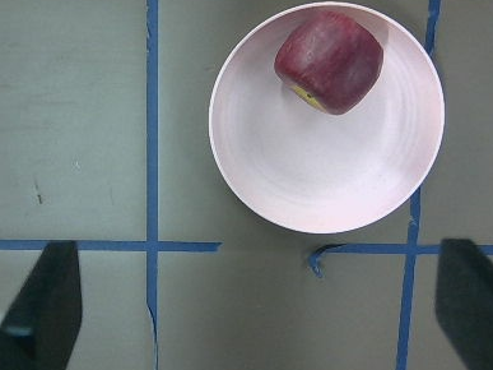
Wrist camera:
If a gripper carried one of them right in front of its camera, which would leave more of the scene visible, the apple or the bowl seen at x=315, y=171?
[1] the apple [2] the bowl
[1] the apple
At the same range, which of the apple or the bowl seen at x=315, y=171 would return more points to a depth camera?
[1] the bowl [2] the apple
[1] the bowl
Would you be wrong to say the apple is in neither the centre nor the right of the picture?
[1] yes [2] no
[1] yes
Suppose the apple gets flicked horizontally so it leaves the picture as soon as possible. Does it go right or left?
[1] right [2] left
[1] right
